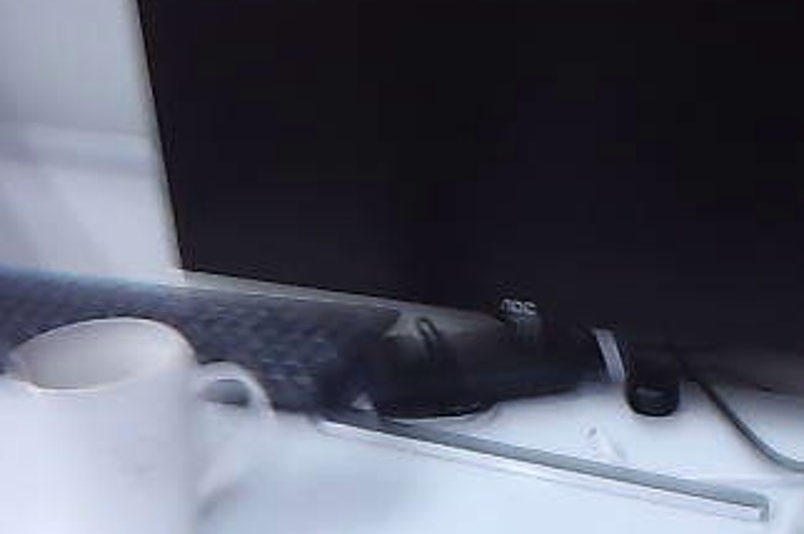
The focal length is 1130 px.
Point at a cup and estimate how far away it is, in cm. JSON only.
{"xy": [121, 410], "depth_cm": 57.6}
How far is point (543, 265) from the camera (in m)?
0.702
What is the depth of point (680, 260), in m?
0.667
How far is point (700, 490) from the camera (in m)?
0.703
